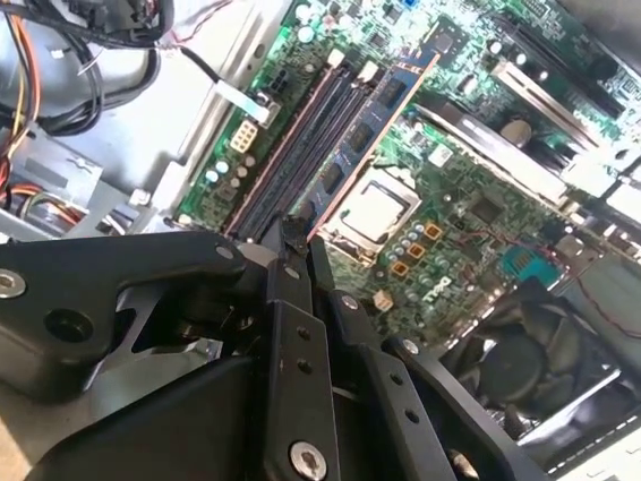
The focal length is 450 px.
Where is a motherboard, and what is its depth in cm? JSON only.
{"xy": [478, 95], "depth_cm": 28.2}
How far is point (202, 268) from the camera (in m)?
0.100
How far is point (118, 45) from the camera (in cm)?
25.8
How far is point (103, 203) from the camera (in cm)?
30.8
